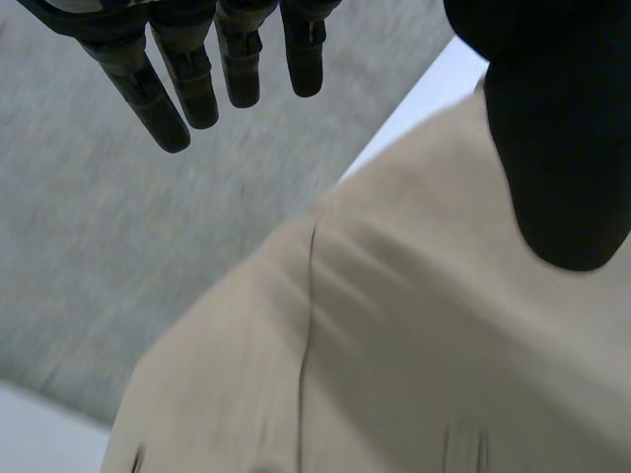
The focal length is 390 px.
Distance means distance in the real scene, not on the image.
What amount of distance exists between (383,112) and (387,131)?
4.5 centimetres

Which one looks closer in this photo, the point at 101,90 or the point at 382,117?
the point at 101,90

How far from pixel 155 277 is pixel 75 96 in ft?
0.746

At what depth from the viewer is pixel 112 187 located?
45.6 centimetres

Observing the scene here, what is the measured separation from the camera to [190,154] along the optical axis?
48.9 cm

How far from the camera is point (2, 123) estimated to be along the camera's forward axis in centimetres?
40.5

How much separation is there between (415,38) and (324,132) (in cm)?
22.1

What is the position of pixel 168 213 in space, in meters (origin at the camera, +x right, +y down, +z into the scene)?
(-0.187, -0.033, 0.488)

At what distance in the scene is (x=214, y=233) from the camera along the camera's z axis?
20.39 inches

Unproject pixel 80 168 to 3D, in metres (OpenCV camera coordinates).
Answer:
(-0.270, -0.081, 0.440)

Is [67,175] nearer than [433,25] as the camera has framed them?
Yes

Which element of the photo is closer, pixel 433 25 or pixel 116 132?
pixel 116 132

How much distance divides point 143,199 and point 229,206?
10.7 centimetres

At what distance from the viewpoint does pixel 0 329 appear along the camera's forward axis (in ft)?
1.432

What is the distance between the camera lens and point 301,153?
0.553 meters

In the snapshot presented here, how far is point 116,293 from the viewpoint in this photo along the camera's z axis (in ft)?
1.567

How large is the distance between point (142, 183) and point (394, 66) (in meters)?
0.411

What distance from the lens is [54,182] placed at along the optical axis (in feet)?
1.418

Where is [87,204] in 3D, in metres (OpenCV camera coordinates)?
(-0.267, -0.041, 0.448)

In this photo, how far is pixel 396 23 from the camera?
1.935 ft

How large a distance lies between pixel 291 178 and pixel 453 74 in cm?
27.0
